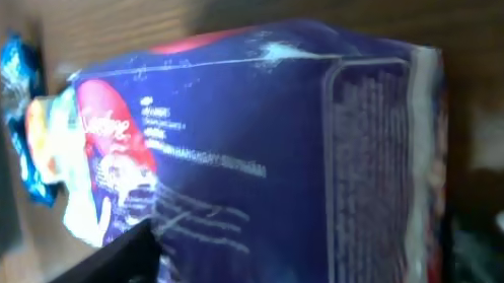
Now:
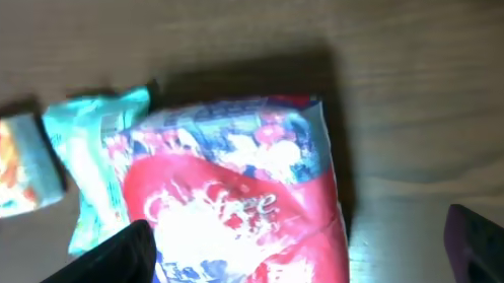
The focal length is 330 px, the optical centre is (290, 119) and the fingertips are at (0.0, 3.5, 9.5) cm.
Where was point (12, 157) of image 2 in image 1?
[41, 131]
